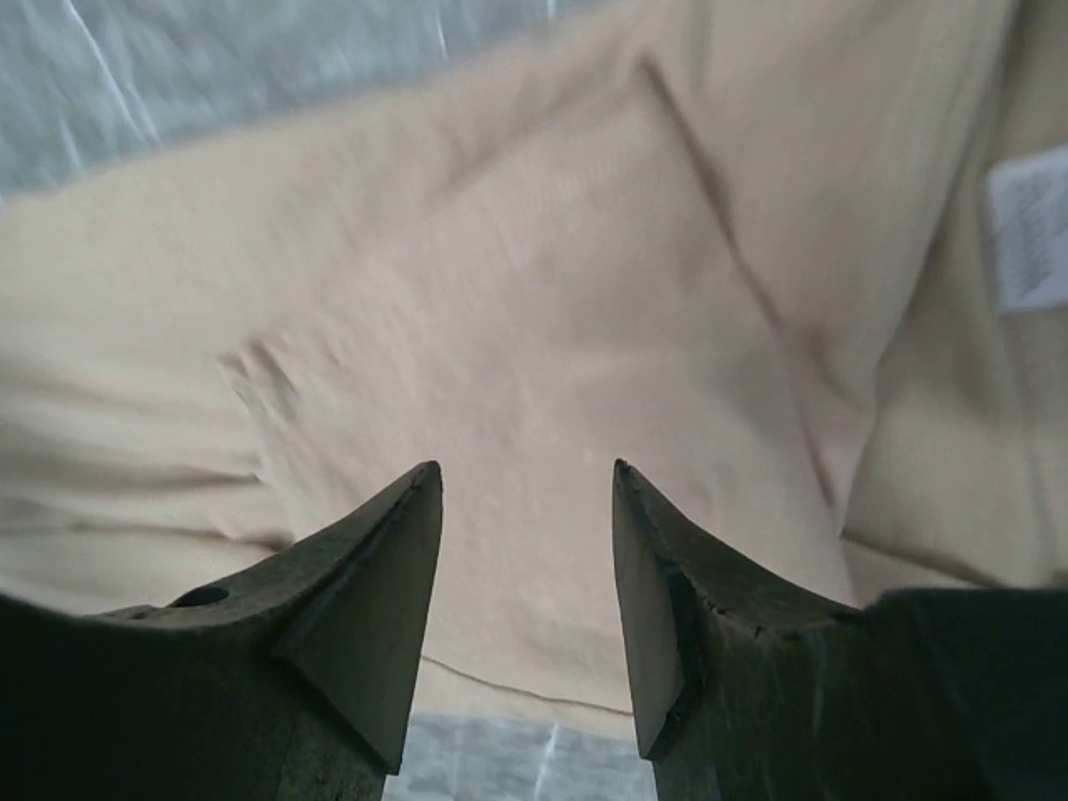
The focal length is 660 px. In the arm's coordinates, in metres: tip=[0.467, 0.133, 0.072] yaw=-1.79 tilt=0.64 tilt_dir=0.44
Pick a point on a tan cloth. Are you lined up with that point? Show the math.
Tan cloth: at (528, 267)
Going straight down, the gripper lands at: (607, 396)
Offset right in the picture ≈ -0.025 m
Offset up in the picture ≈ 0.037 m
Picture right, in the arm's axes = (cos(yaw), sin(yaw)) = (cos(-1.79), sin(-1.79)) = (-0.217, -0.976)
Picture up, in the arm's axes = (-sin(yaw), cos(yaw)) = (0.976, -0.217)
Move = offset right × picture right + offset up × picture up = -0.025 × (-0.217, -0.976) + 0.037 × (0.976, -0.217) = (0.042, 0.016) m
New position = tip + move = (0.467, 0.133) + (0.042, 0.016) = (0.509, 0.149) m
Length of the move = √(0.042² + 0.016²) = 0.045 m
Lined up (within 0.02 m)? 0.045 ≥ 0.02, so no
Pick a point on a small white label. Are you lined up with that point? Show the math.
Small white label: at (1025, 187)
Going straight down, the gripper lands at: (607, 396)
Offset right in the picture ≈ 0.091 m
Offset up in the picture ≈ 0.063 m
Picture right, in the arm's axes = (cos(yaw), sin(yaw)) = (cos(-1.79), sin(-1.79)) = (-0.217, -0.976)
Picture up, in the arm's axes = (-sin(yaw), cos(yaw)) = (0.976, -0.217)
Move = offset right × picture right + offset up × picture up = 0.091 × (-0.217, -0.976) + 0.063 × (0.976, -0.217) = (0.042, -0.102) m
New position = tip + move = (0.467, 0.133) + (0.042, -0.102) = (0.509, 0.031) m
Length of the move = √(0.042² + (-0.102)²) = 0.110 m
Lined up (within 0.02 m)? 0.110 ≥ 0.02, so no
